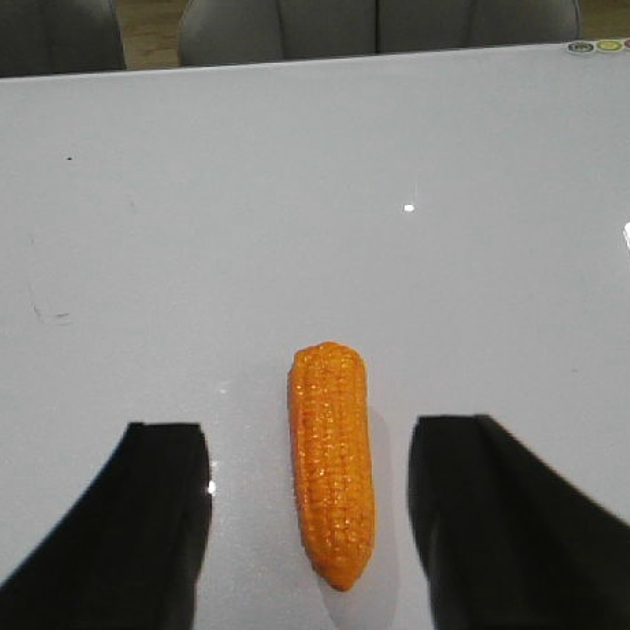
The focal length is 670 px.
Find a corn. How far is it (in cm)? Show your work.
Location: (327, 377)
Edge pixels: (324, 344), (340, 589)
Size in pixels = sqrt((340 - 324)**2 + (589 - 344)**2) = 246 px
Physical size ~ 13.2 cm
Distance from the camera = focal length * physical size / size in pixels = 670 * 13.2 / 246 = 36.0 cm
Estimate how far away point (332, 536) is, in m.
0.318
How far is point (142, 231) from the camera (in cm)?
56.2
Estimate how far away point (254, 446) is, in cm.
39.8
